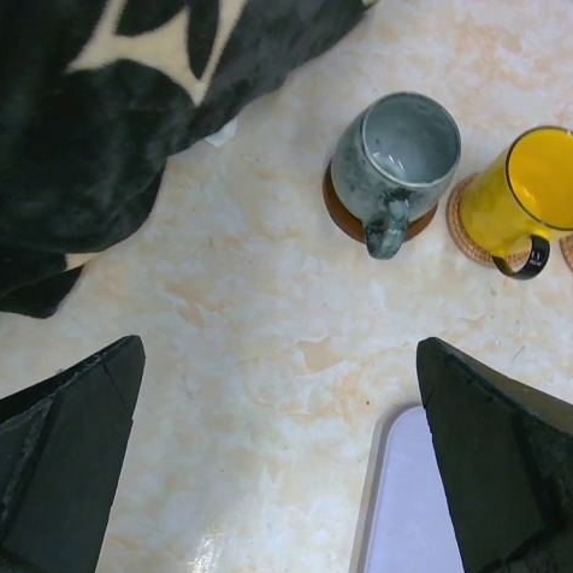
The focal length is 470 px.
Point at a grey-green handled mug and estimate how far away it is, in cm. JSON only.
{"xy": [396, 157], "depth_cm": 42.5}
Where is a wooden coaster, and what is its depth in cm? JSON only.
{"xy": [462, 241], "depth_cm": 43.6}
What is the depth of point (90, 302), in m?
0.388
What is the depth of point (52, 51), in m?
0.203
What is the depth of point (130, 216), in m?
0.347
